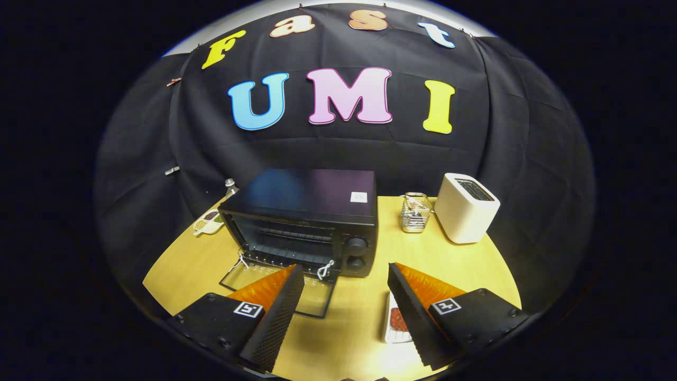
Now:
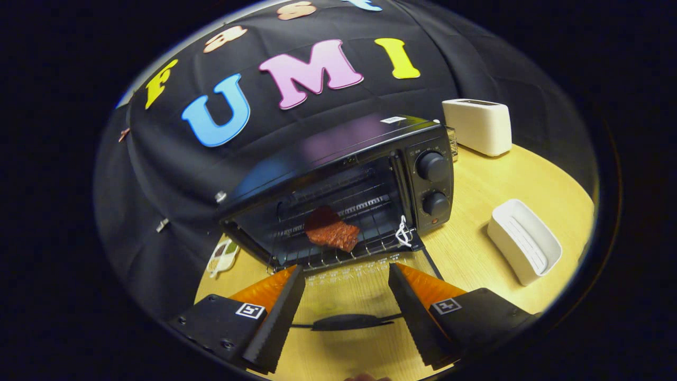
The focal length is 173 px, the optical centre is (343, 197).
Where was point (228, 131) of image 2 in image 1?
[259, 122]
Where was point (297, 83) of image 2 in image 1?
[332, 103]
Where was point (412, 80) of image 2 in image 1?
[439, 135]
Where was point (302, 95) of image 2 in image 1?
[331, 117]
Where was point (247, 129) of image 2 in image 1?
[275, 127]
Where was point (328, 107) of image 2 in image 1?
[349, 135]
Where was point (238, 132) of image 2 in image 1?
[267, 126]
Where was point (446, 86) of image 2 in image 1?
[472, 150]
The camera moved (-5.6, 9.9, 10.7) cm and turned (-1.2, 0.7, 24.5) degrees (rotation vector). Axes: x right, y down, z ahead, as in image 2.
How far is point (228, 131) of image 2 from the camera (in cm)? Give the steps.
In image 1: (259, 122)
Lens distortion: too large to triangulate
Estimated depth ~ 53.4 cm
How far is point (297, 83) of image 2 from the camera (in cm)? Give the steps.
In image 1: (332, 103)
Lens distortion: too large to triangulate
Estimated depth ~ 50.7 cm
